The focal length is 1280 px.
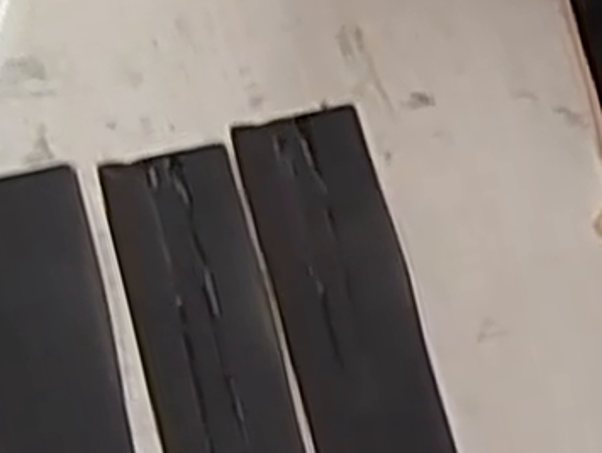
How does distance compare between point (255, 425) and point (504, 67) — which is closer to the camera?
point (255, 425)

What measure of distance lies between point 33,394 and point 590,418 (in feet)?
0.426

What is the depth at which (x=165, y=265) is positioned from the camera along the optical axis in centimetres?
30.6

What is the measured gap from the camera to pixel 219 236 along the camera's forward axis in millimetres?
309

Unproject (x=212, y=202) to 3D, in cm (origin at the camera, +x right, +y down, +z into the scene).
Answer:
(-2.1, -0.6, 31.2)

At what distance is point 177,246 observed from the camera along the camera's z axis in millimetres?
308

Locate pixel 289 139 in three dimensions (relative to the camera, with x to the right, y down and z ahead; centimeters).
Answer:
(-0.3, -2.1, 31.8)

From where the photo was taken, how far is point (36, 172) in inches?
12.30

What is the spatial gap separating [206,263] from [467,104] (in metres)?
0.076

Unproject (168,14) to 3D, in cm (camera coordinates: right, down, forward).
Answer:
(-3.3, -5.3, 32.7)

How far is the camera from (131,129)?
1.040 feet

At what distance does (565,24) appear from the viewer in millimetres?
330

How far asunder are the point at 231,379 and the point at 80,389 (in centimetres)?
3.5

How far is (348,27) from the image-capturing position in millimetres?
328

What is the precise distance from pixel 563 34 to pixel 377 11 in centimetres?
4.7

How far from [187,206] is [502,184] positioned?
0.077 m

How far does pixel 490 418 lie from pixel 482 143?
69mm

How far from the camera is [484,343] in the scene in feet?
0.991

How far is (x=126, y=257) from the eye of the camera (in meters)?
0.306
